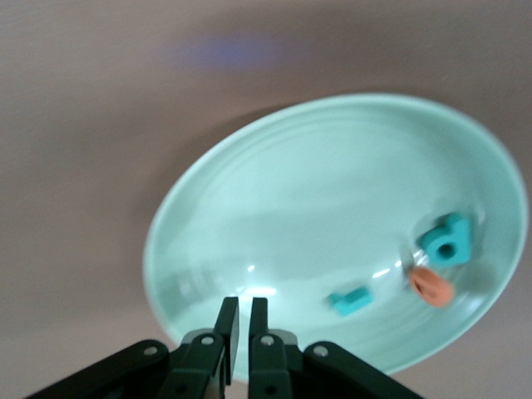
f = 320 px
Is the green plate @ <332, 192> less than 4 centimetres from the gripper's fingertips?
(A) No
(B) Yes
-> (A) No
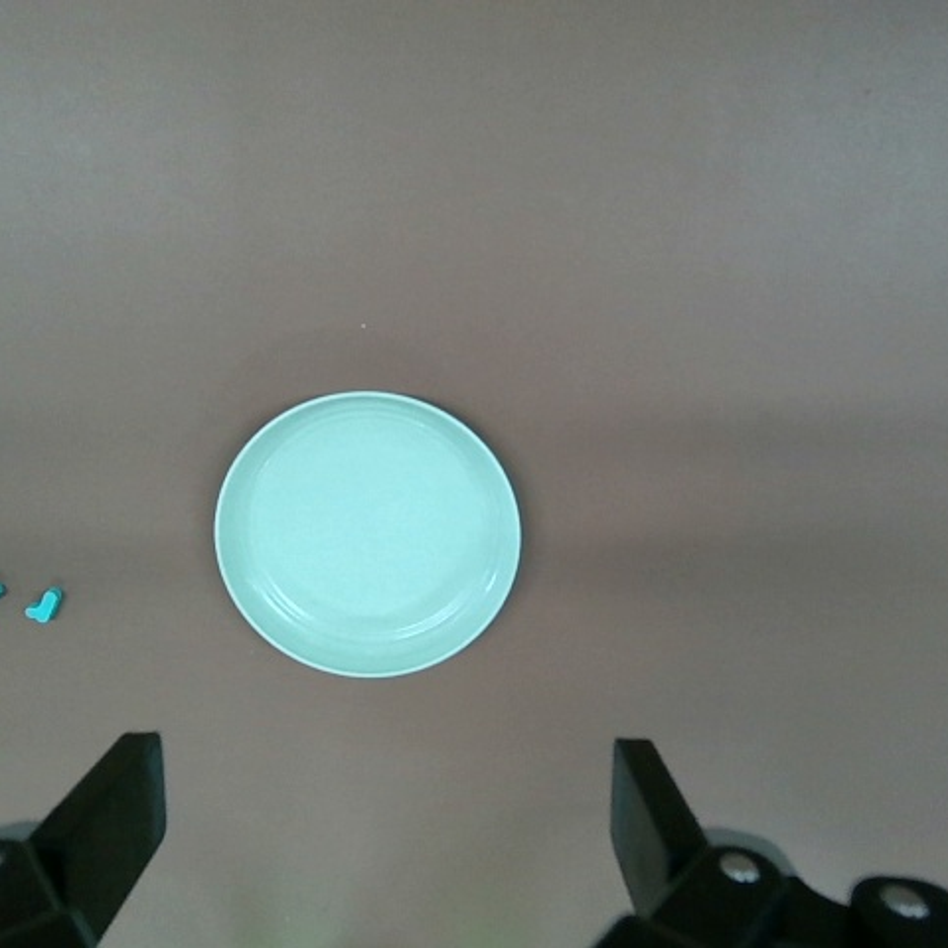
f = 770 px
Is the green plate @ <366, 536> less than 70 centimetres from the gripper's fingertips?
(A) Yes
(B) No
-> (A) Yes
